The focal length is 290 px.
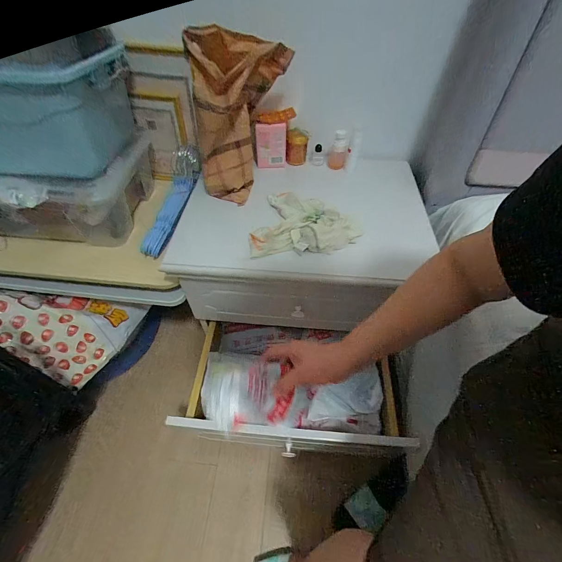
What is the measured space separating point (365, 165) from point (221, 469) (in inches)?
32.48

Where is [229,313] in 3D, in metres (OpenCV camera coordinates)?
(-0.114, 0.072, 0.642)

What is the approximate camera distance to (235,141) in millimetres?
558

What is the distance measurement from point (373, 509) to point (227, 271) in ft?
2.042

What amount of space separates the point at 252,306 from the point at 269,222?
0.588ft

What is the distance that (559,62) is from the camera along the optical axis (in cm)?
49.0

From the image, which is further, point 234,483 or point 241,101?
point 234,483

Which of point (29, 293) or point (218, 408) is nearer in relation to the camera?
point (218, 408)

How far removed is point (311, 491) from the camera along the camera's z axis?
2.244 feet

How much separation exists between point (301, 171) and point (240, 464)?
0.729m

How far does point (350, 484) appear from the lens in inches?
27.13

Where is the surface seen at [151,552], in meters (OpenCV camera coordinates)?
(-0.286, 0.598, 0.634)

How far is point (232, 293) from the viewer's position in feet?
1.896

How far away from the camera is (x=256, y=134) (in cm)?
62.4

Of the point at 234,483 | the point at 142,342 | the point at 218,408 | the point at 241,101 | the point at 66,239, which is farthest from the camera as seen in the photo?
the point at 142,342

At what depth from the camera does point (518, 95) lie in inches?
20.44

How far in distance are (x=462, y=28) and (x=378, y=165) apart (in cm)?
27.7

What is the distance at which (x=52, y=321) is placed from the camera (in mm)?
603

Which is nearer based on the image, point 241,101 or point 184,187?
point 241,101

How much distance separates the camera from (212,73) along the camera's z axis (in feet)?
1.456

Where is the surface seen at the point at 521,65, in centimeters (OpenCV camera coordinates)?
(40.0, -35.7, 47.9)

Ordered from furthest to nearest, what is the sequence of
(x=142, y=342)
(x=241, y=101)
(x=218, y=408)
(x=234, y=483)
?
(x=142, y=342) > (x=234, y=483) > (x=241, y=101) > (x=218, y=408)

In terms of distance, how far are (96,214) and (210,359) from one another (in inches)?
14.39
